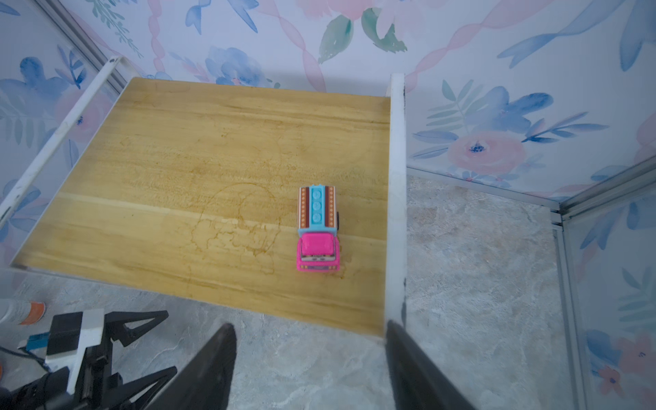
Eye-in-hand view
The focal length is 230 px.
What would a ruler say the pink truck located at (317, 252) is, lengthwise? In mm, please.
Roughly 53mm.
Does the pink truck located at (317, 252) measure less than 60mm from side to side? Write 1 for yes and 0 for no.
1
